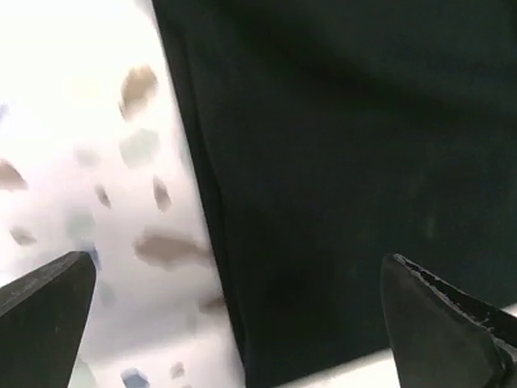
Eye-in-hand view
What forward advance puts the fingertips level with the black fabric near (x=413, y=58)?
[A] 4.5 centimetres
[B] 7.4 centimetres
B
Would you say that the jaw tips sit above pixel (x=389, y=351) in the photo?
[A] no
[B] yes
B
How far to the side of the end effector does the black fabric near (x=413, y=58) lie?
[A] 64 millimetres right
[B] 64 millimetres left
A
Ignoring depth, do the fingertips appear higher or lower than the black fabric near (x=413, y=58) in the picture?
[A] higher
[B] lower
B
